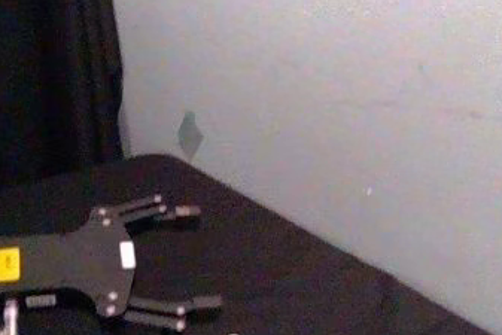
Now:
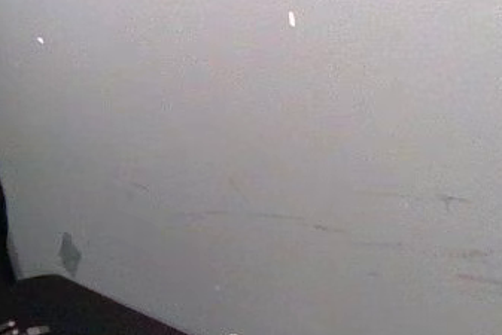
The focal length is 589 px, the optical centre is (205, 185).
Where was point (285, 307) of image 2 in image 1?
[458, 224]
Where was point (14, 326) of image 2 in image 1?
[160, 202]
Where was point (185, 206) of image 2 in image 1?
[346, 93]
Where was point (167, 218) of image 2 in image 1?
[319, 105]
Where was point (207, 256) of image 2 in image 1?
[364, 154]
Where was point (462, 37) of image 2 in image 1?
out of view
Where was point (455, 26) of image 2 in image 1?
out of view
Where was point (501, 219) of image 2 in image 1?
out of view
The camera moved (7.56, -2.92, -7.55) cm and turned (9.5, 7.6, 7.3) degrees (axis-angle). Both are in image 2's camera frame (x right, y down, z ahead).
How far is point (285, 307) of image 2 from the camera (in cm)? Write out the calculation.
In image 1: (458, 224)
Lens distortion: small
Without the rotation = (458, 224) rotated by (-9.5, -7.6, -7.3) degrees = (383, 293)
Shift in x = 383 - 285 = 98 px
Pixels from centre = 383 - 205 = 178 px
Depth = (focal length × move right - pixels from centre × move ahead) / shift = (589 × 7.56 - 178 × (-7.55)) / 98 = (4452.84 - (-1343.9)) / 98 = 5796.74 / 98 = 59.2 cm
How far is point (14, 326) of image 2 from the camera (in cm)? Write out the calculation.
In image 1: (160, 202)
Lens distortion: small
Without the rotation = (160, 202) rotated by (-9.5, -7.6, -7.3) degrees = (88, 313)
Shift in x = 88 - 14 = 74 px
Pixels from centre = 88 - 205 = -117 px
Depth = (focal length × move right - pixels from centre × move ahead) / shift = (589 × 7.56 - (-117) × (-7.55)) / 74 = (4452.84 - 883.35) / 74 = 3569.49 / 74 = 48.2 cm
